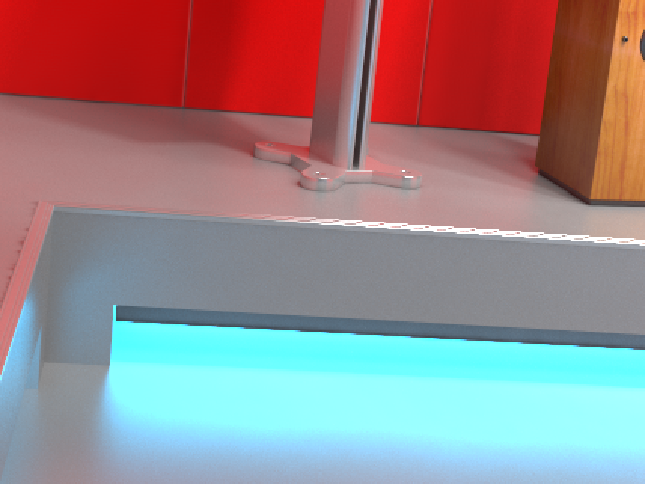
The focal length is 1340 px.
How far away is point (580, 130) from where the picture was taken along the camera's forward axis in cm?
237

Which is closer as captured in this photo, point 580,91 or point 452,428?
point 452,428

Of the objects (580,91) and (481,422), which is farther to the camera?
(580,91)

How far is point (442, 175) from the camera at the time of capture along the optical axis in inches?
96.5

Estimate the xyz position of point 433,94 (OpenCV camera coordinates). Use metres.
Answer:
(0.24, -0.32, 2.84)

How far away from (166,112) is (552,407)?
106cm

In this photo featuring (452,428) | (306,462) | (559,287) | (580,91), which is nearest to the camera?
(306,462)

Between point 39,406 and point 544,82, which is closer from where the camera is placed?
point 39,406

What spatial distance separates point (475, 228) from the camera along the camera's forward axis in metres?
2.13

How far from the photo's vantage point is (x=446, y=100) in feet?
9.33

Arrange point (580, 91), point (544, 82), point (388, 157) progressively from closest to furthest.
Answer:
1. point (580, 91)
2. point (388, 157)
3. point (544, 82)

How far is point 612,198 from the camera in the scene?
92.6 inches

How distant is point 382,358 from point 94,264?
20.2 inches

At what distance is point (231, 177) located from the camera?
2287 millimetres

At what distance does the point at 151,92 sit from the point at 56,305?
2.69 feet

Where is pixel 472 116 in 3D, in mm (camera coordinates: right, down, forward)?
(323, -269, 2860)

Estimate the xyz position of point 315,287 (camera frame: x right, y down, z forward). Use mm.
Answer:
(-10, 70, 2097)

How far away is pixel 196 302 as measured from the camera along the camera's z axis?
208cm

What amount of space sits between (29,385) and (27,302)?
333 millimetres

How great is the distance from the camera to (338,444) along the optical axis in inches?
75.4

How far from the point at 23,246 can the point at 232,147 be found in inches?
29.6

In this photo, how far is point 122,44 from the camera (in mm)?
2733

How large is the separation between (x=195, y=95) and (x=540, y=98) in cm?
74
